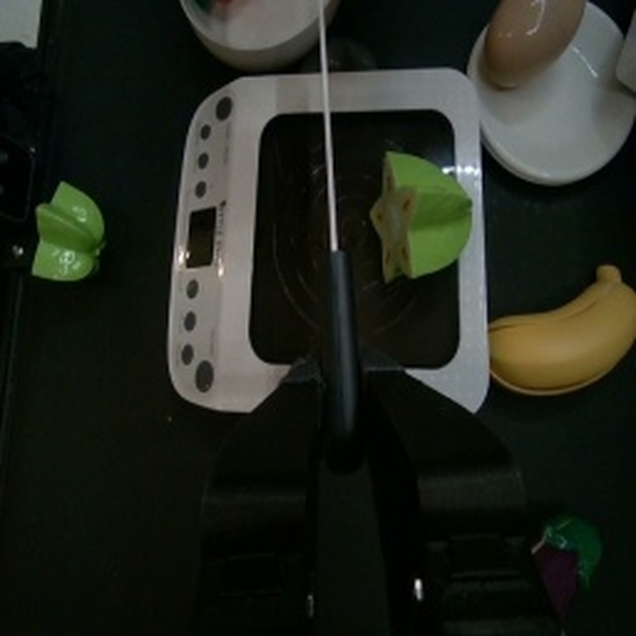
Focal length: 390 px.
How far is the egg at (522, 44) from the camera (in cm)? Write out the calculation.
Actual size: about 4.4 cm
Opposite edges: (485, 44), (565, 44)
Size in pixels = 565 - 485 = 80 px
Distance = focal length * actual size / size in pixels = 390 * 4.4 / 80 = 21.5 cm
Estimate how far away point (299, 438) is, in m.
0.09
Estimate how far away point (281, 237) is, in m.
0.22
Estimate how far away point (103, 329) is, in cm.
25.3
